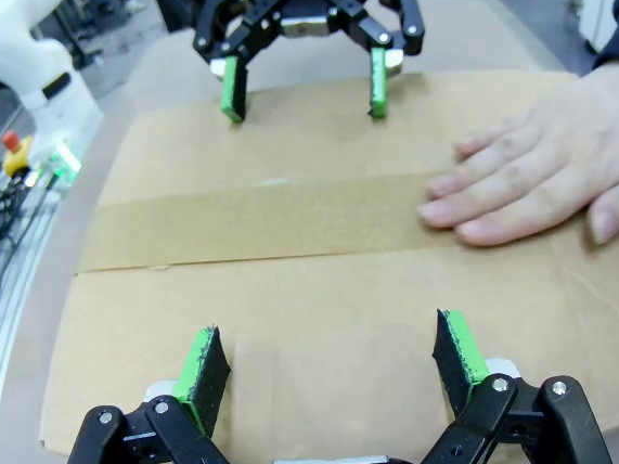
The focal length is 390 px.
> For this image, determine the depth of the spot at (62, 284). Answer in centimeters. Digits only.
32.8
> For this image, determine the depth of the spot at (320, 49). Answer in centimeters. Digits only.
51.0
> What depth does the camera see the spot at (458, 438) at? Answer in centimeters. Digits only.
7.3
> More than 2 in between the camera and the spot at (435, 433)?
Yep
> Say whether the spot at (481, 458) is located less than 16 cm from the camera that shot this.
Yep
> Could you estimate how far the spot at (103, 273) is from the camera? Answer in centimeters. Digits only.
19.1
